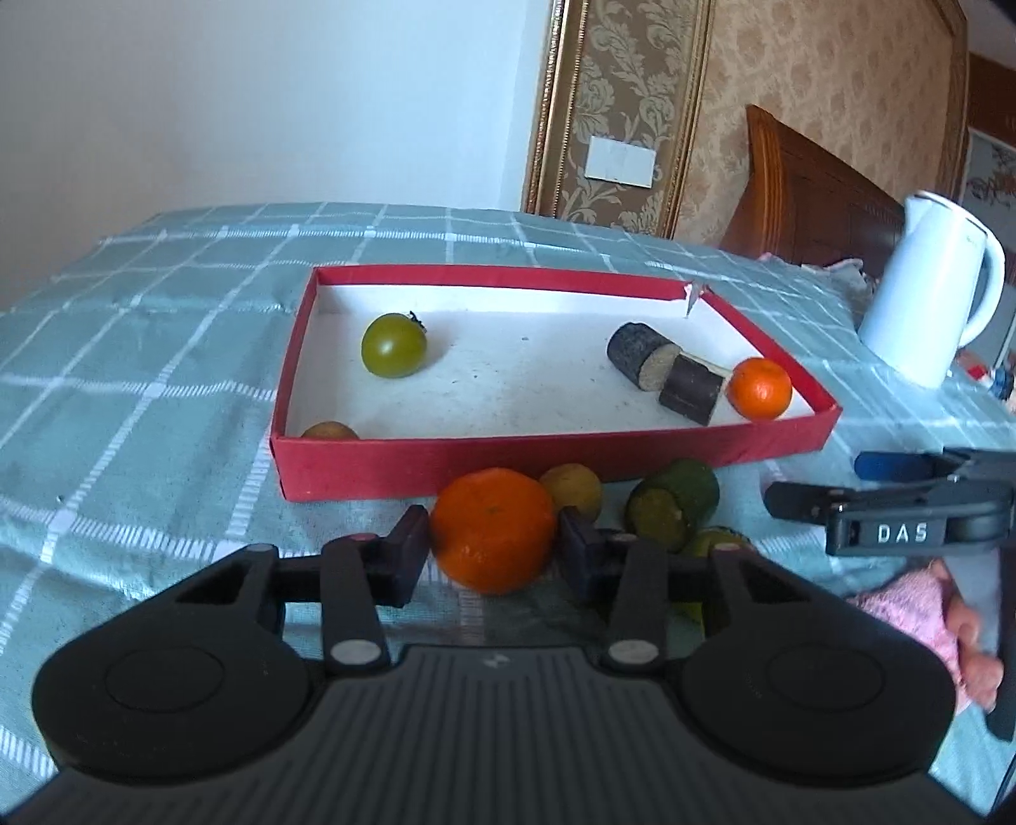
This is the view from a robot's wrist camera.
Operator: Starting at the camera, which would the arm touch after the shorter straight move, the green fruit near 393,348 or the orange near 492,520?
Robot: the orange
Operator: Raising the minimum range of a depth filter until one of the orange near 492,520 or the green fruit near 393,348 is dropped, which goes first?
Robot: the orange
